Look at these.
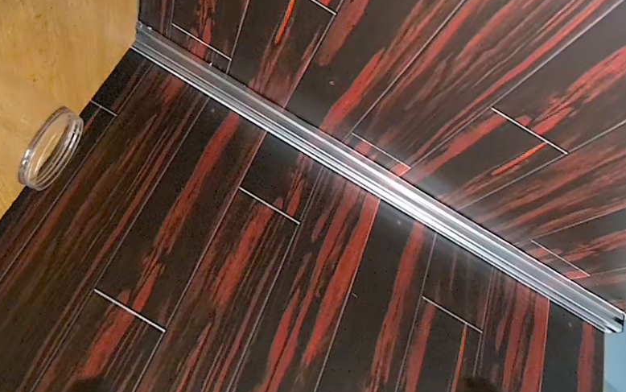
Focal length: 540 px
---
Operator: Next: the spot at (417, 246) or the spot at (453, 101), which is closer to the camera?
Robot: spot at (453, 101)
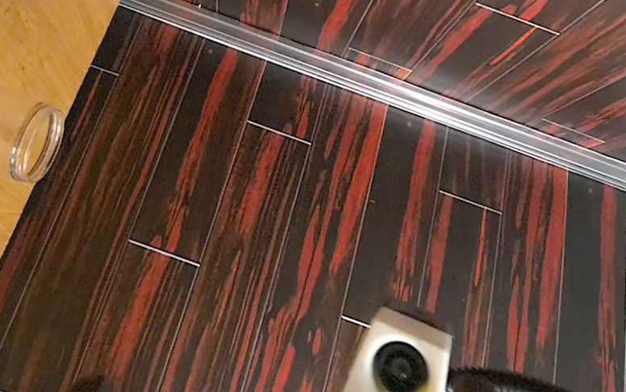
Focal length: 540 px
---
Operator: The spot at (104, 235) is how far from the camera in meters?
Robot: 0.804
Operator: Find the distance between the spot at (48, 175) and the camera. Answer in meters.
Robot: 0.803
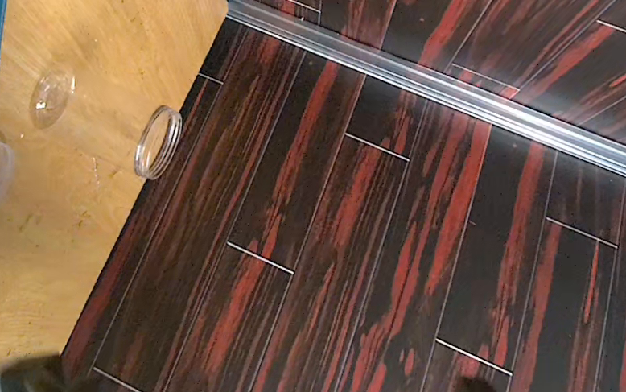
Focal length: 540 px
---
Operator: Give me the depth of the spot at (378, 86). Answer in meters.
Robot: 0.923
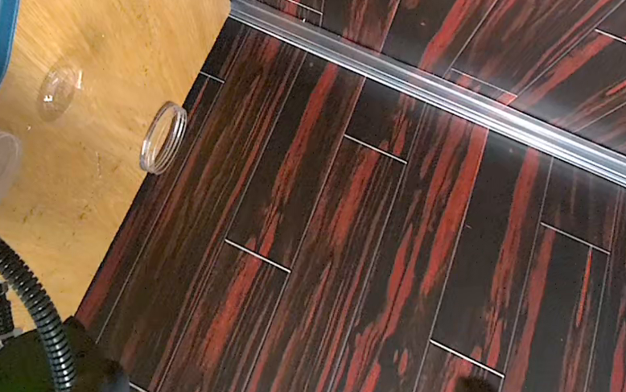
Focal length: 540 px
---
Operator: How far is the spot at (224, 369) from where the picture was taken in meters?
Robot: 0.821
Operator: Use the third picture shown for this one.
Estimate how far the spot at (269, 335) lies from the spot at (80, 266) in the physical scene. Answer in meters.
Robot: 0.284
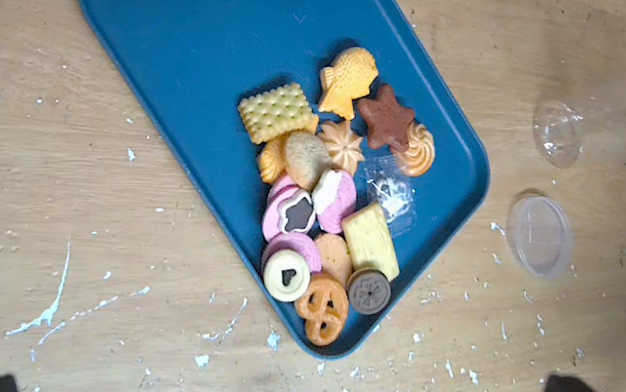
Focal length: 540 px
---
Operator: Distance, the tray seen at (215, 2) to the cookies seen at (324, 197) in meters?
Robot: 0.152
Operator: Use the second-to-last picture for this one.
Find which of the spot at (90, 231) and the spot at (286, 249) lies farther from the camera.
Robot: spot at (286, 249)
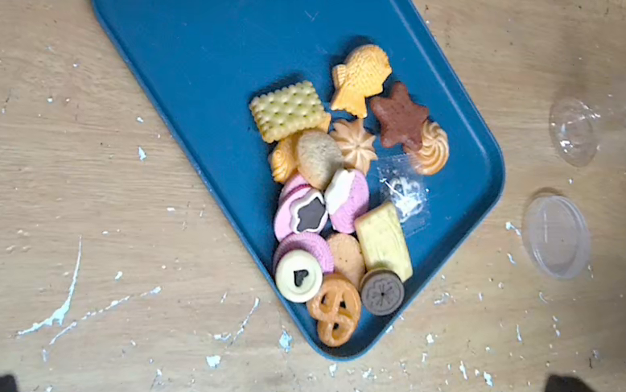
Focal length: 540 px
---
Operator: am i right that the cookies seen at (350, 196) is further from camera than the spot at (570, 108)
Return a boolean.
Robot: False
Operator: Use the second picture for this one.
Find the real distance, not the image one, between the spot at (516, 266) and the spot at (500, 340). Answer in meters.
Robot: 0.111
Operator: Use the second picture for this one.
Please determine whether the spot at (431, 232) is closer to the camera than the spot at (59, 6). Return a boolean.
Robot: False
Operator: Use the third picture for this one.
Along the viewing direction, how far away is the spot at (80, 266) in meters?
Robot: 0.721
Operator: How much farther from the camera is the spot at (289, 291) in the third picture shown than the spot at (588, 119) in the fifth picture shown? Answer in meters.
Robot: 0.334
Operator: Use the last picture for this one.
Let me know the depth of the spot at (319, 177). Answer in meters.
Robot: 0.360
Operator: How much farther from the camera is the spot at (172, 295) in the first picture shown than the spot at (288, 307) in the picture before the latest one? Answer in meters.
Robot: 0.399
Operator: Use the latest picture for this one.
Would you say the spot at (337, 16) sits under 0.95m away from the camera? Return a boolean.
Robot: True
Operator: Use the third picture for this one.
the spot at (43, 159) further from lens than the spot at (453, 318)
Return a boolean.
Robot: False
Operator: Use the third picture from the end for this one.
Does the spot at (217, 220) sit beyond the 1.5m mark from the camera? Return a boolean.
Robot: False
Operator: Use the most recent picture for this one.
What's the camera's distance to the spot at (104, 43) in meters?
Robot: 0.331
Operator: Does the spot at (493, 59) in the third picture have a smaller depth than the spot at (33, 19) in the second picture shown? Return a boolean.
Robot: False
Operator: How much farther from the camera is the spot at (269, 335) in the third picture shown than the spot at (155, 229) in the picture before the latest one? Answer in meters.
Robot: 0.479
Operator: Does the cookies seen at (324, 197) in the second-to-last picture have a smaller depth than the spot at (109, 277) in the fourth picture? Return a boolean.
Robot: True
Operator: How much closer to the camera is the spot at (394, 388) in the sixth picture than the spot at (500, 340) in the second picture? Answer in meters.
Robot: 0.467
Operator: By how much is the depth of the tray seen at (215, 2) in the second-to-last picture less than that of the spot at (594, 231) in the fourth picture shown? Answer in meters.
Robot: 0.534
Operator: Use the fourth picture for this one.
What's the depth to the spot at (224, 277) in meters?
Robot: 0.845
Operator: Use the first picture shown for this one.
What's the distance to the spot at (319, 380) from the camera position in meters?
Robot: 0.821
